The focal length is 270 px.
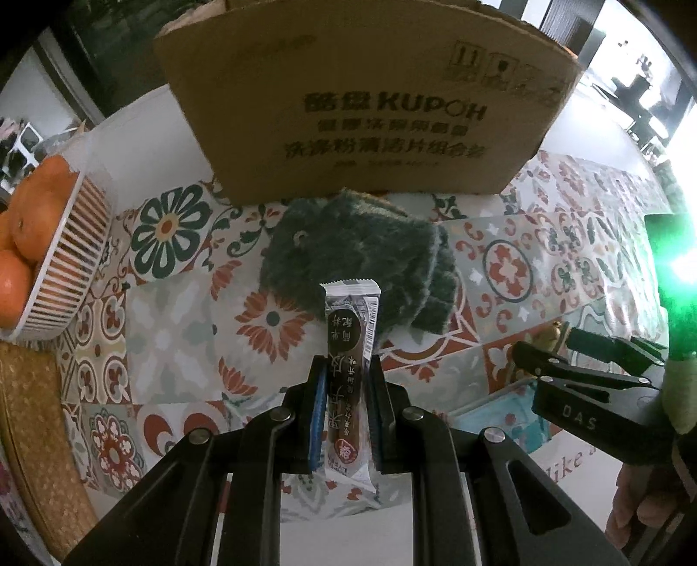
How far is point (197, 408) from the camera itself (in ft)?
0.527

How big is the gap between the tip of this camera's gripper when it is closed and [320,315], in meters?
0.048

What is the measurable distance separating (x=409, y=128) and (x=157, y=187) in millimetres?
246

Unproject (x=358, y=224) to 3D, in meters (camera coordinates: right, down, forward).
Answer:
(0.008, -0.043, 0.156)

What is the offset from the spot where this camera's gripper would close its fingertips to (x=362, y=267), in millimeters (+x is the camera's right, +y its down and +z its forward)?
(10, -51, 23)

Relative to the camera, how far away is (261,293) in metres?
0.183

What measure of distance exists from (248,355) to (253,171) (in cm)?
12.4

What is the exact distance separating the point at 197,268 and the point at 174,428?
127mm

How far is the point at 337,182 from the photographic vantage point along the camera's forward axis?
18.2 centimetres

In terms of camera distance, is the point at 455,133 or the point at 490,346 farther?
the point at 490,346

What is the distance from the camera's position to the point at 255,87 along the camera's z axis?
9.6 cm

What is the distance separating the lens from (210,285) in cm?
18.4

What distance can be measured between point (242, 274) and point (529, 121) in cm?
22.8

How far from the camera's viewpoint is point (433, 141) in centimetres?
14.3

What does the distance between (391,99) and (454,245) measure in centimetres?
12.1

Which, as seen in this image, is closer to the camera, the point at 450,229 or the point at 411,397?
the point at 411,397

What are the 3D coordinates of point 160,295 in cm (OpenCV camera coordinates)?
(-15.1, 0.0, 18.1)

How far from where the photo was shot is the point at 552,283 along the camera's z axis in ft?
0.618

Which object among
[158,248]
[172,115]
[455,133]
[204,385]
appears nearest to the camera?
[455,133]

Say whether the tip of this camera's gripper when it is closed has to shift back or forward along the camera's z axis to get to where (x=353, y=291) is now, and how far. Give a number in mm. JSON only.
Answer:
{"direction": "back", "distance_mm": 19}

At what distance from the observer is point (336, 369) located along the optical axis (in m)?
0.111

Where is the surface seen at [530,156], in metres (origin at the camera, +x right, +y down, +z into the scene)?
(0.140, -0.106, 0.146)

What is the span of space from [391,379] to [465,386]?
55 mm

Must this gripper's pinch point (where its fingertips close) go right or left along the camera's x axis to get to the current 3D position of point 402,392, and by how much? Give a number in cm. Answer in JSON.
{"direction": "right", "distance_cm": 2.2}

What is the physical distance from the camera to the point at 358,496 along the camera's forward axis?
147 millimetres

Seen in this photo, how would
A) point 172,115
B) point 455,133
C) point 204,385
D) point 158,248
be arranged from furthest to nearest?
point 172,115, point 158,248, point 204,385, point 455,133

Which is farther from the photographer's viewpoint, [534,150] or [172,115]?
[172,115]
